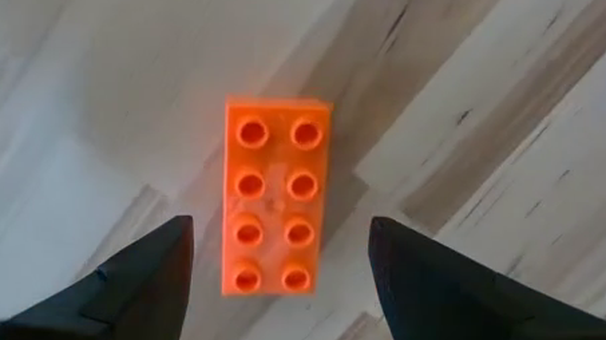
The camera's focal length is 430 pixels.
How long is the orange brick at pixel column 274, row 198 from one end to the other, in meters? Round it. Approximately 0.06 meters.
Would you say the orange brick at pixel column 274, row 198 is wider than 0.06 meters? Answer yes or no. No.
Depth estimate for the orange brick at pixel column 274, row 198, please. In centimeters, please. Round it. Approximately 14 centimeters.
